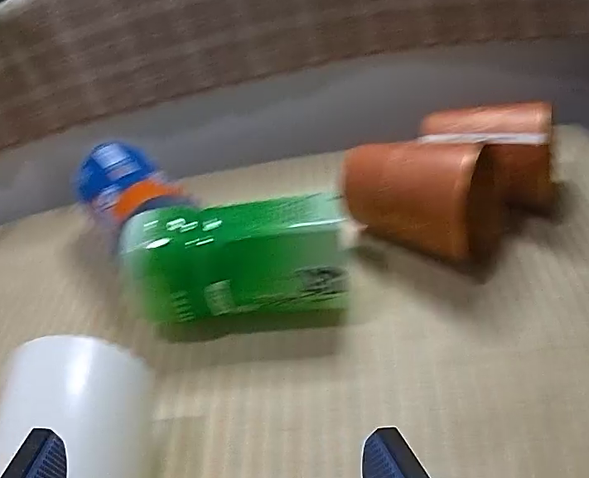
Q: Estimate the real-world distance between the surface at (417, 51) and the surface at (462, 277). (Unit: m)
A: 0.221
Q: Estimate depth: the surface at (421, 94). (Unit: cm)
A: 43.2
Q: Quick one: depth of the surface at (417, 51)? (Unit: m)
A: 0.410
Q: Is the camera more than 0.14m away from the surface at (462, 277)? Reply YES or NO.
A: YES
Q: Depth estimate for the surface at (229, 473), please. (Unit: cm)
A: 21.2
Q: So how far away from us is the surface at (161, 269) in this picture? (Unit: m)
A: 0.252
